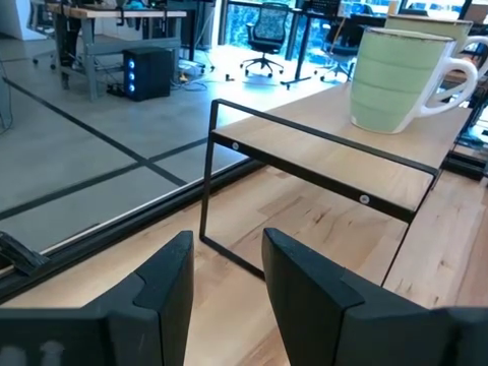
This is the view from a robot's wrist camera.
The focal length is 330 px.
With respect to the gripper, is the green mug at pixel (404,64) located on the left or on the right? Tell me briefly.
Confirmed: right.
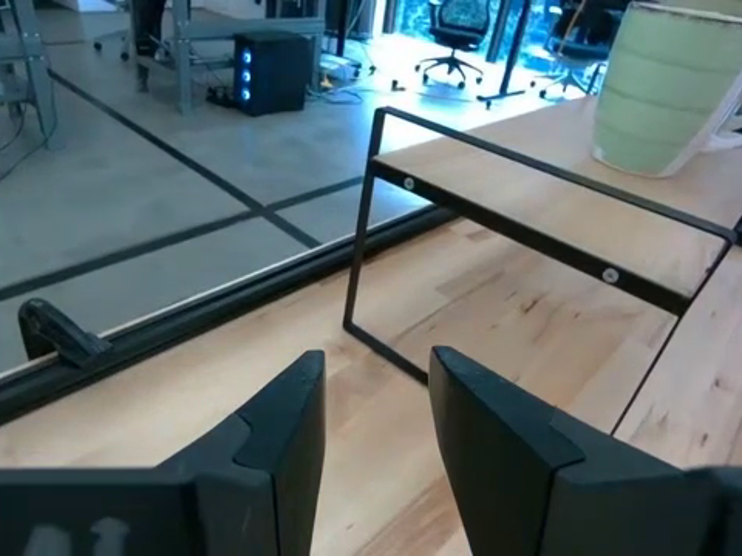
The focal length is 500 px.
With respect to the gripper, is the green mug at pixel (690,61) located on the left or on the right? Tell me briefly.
Confirmed: right.
